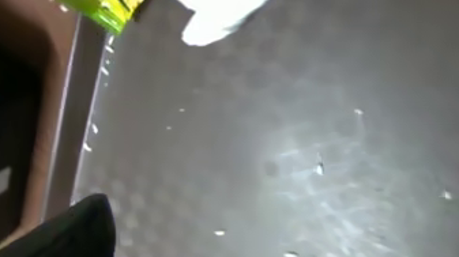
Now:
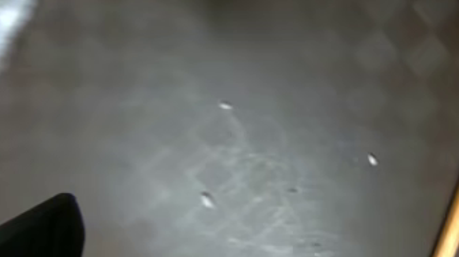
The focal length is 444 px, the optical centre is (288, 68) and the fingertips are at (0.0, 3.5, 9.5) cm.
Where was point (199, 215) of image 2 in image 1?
[310, 176]
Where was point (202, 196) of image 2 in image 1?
[318, 165]
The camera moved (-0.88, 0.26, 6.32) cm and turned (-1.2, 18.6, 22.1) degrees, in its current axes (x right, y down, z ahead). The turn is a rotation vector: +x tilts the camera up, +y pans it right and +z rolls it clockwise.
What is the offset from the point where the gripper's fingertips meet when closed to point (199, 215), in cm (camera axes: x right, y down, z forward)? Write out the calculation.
In image 1: (310, 176)
Lens distortion: small
Without the rotation = (310, 176) rotated by (1.2, -18.6, -22.1) degrees = (206, 180)
Parallax in y = 180 - 215 = -35 px
Pixels from centre = 180 - 68 = 112 px
Depth = (focal length * move down - pixels from centre * move ahead) / parallax = (444 * 0.26 - 112 * 6.32) / (-35) = (115.44 - 707.84) / (-35) = -592.4 / (-35) = 16.9 cm
Right of the camera = (x - centre x) * depth / focal length = (199 - 288) * 16.9 / 444 = -3.4 cm
Down from the camera = (y - centre y) * depth / focal length = (215 - 68) * 16.9 / 444 = 5.6 cm
Offset = (right, down, depth) - fingertips = (-3.4, 5.6, 16.9) - (0.0, 3.5, 9.5) = (-3.4, 2.1, 7.4) cm
Would closing now pinch that exact spot? no
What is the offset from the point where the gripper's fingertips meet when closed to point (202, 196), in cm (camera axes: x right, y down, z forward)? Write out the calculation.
In image 1: (318, 165)
Lens distortion: small
Without the rotation = (318, 165) rotated by (1.2, -18.6, -22.1) degrees = (209, 166)
Parallax in y = 166 - 196 = -30 px
Pixels from centre = 166 - 68 = 98 px
Depth = (focal length * move down - pixels from centre * move ahead) / parallax = (444 * 0.26 - 98 * 6.32) / (-30) = (115.44 - 619.36) / (-30) = -503.92 / (-30) = 16.8 cm
Right of the camera = (x - centre x) * depth / focal length = (202 - 288) * 16.8 / 444 = -3.3 cm
Down from the camera = (y - centre y) * depth / focal length = (196 - 68) * 16.8 / 444 = 4.8 cm
Offset = (right, down, depth) - fingertips = (-3.3, 4.8, 16.8) - (0.0, 3.5, 9.5) = (-3.3, 1.3, 7.3) cm
Would closing now pinch that exact spot? no
